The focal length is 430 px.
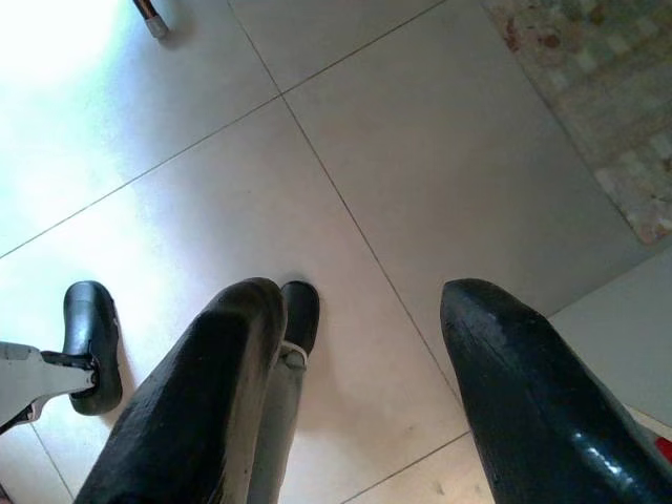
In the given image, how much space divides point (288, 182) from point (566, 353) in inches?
23.75

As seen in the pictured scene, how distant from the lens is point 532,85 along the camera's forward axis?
0.652 metres

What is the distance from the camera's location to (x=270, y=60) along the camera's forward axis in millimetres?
649

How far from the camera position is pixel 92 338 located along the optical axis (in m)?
0.606

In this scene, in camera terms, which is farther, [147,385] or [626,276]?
[626,276]

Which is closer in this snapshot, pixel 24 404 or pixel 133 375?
pixel 24 404

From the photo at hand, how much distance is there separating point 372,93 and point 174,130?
1.008 feet

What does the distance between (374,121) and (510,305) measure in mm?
606

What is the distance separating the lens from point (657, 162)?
2.135 ft

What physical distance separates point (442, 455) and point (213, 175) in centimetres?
54.9

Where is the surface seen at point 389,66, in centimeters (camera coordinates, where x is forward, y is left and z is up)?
(64.7, -8.2, 27.8)

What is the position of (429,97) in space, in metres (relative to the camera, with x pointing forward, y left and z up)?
(0.647, -0.145, 0.231)

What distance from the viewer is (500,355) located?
6.9 centimetres

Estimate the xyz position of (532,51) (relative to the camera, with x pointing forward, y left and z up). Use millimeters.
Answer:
(654, -306, 304)

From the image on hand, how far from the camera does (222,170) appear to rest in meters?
0.647

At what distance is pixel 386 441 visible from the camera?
0.643m

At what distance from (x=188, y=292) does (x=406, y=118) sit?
42.5 centimetres

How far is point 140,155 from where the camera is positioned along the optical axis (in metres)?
0.650

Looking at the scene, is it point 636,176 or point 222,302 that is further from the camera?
point 636,176

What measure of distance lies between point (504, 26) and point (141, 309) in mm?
707

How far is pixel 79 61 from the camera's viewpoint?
656 millimetres

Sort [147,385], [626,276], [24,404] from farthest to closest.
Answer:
[626,276] → [24,404] → [147,385]

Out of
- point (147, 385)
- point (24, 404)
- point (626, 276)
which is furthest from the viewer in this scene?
point (626, 276)
